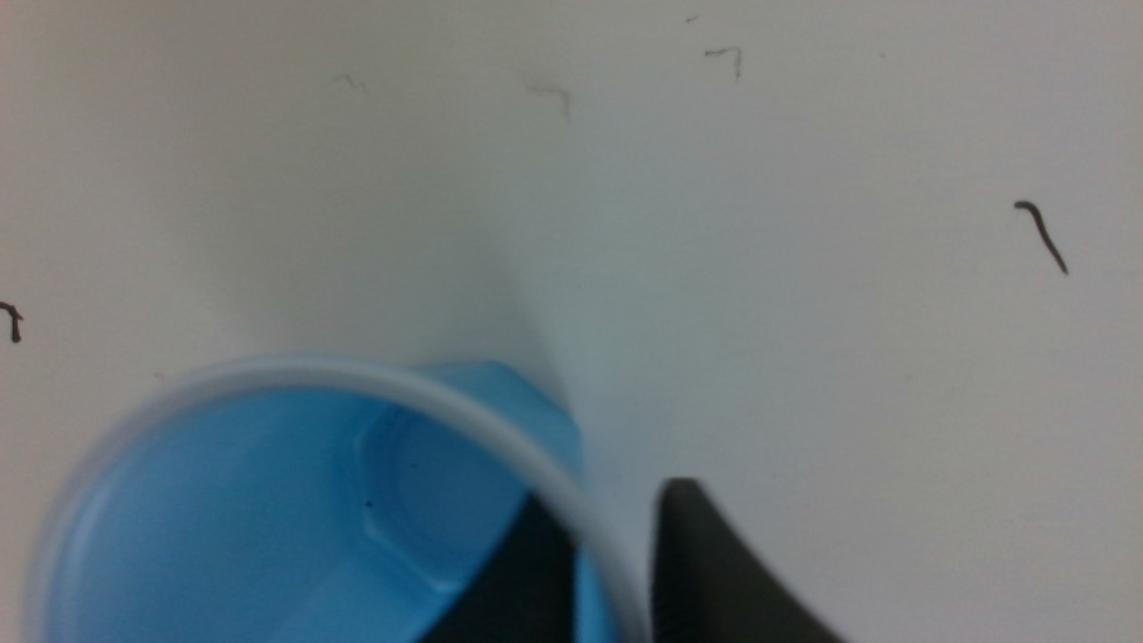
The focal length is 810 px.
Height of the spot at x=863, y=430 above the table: 0.000 m
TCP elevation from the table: 0.060 m
